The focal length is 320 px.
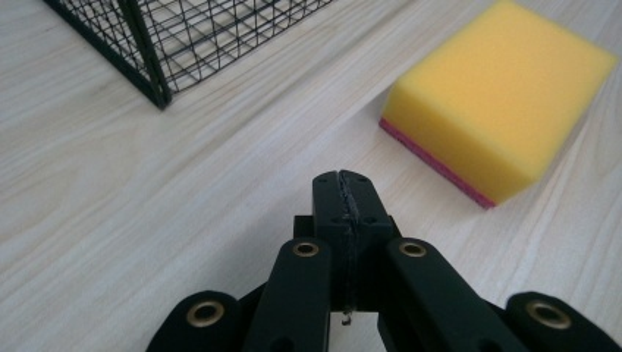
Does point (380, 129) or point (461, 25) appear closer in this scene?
point (380, 129)

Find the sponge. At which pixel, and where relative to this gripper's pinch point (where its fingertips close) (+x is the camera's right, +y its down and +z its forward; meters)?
(498,100), offset (0.075, -0.042, 0.029)

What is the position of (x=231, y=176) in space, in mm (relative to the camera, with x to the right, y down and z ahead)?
(-37, 0, 146)

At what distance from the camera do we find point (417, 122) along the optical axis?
5.83 inches

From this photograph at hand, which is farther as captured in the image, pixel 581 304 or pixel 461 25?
pixel 461 25

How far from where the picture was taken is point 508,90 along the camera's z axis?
147mm

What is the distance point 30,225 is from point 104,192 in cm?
2.9

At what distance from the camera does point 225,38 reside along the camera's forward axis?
0.614 feet

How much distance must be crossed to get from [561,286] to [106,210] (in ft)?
0.644

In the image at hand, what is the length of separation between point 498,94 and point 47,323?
0.203m

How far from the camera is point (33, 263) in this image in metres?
0.121

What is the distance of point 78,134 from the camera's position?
0.149m

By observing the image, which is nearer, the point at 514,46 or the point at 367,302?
the point at 367,302

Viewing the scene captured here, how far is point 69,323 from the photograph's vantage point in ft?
0.371

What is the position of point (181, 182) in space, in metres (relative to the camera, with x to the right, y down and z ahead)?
(-0.058, 0.003, 0.142)

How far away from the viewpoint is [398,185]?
0.151 m

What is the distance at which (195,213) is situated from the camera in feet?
0.447

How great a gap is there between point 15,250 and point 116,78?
0.302 ft
